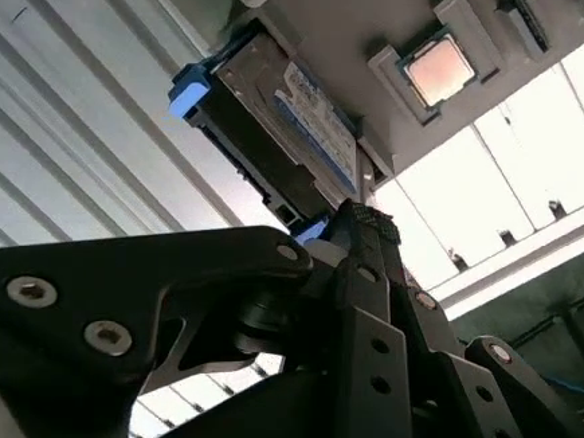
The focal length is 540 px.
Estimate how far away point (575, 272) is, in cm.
136.0
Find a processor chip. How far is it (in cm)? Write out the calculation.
Pixel: (439, 71)
Endpoints: (413, 87), (462, 53)
Span in pixels = √((462 − 413)² + (87 − 53)²) = 60 px
Real span ≈ 3.3 cm
Distance from the camera = focal length × real span / span in pixels = 540 × 3.3 / 60 = 29.7 cm
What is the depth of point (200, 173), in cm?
38.1
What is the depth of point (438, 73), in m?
0.32
